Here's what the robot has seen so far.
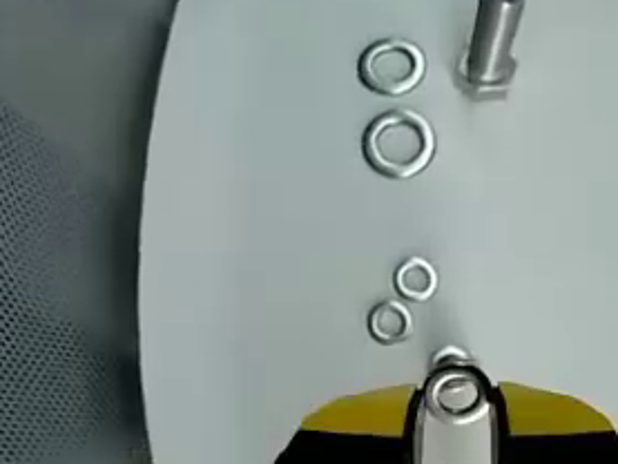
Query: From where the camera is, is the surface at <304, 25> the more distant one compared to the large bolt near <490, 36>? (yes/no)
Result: Yes
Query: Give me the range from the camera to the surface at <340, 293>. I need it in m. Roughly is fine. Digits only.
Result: 0.21
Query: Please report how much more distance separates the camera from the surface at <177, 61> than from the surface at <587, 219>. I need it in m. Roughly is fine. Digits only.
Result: 0.08
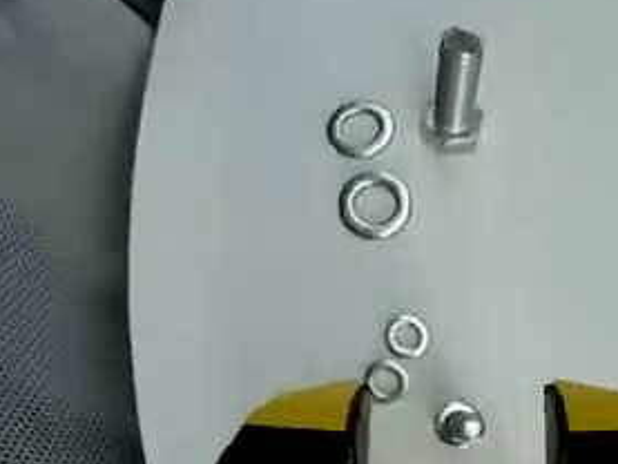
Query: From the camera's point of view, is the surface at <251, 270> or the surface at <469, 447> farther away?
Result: surface at <251, 270>
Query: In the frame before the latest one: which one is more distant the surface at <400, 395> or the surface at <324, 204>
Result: surface at <324, 204>
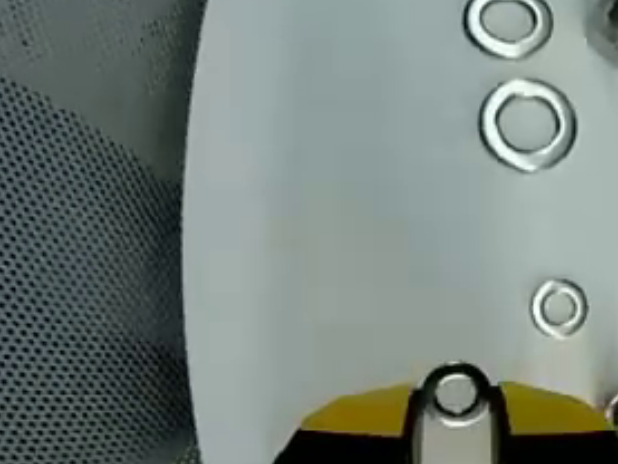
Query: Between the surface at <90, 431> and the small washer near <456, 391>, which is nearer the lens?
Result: small washer near <456, 391>
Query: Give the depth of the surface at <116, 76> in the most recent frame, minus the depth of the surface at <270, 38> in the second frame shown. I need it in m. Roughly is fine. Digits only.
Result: -0.09
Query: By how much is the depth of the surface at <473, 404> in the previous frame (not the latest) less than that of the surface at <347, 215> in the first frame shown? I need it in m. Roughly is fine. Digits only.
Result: 0.03
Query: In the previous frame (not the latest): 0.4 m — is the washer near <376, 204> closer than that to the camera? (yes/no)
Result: Yes
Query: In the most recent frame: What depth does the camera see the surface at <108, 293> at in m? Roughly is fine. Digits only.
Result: 0.19
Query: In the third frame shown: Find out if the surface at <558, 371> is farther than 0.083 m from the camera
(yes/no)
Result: Yes
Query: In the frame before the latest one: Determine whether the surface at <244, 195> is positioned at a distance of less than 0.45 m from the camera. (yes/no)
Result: Yes
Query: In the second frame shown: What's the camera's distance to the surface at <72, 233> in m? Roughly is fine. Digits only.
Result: 0.25
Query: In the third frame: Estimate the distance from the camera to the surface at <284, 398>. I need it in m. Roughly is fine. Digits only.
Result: 0.17
